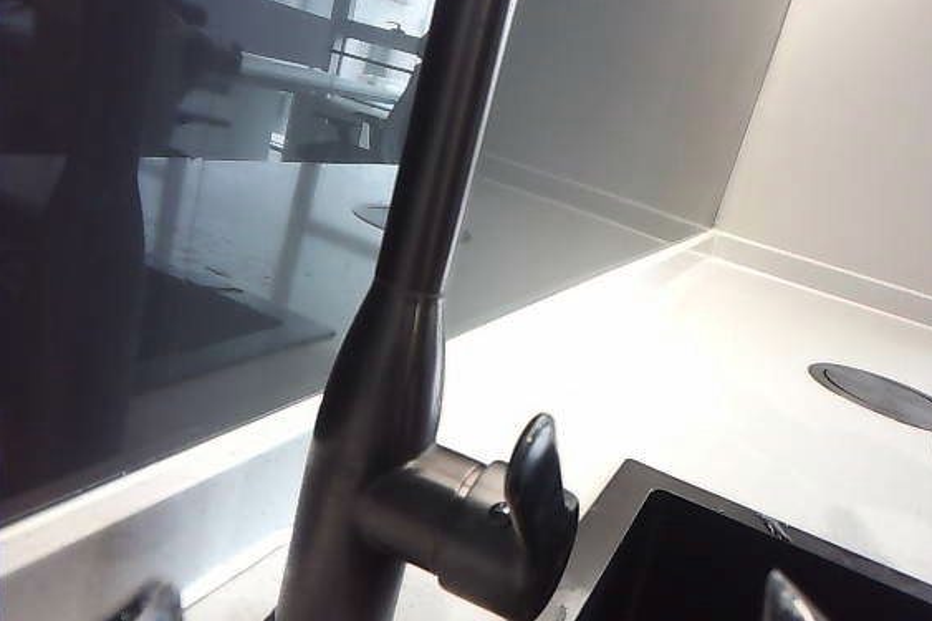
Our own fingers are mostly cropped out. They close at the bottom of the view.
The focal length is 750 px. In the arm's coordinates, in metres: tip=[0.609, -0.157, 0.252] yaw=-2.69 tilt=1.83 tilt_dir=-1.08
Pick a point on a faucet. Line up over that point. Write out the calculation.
Faucet: pixel (413, 322)
Going straight down, the gripper lands: below the image
Error right in the image ≈ -0.030 m
Error up in the image ≈ 0.144 m
Image right, in the arm's axes = (cos(yaw), sin(yaw)) = (cos(-2.69), sin(-2.69)) = (-0.900, -0.436)
Image up, in the arm's axes = (-sin(yaw), cos(yaw)) = (0.436, -0.900)
Move = error right * image right + error up * image up = -0.030 * (-0.900, -0.436) + 0.144 * (0.436, -0.900) = (0.090, -0.117) m
Target = tip + move = (0.609, -0.157) + (0.090, -0.117) = (0.699, -0.274) m
Distance to move = sqrt(0.090^2 + (-0.117)^2) = 0.148 m
Lined up to begin with (within 0.02 m)? 0.148 >= 0.02, so no
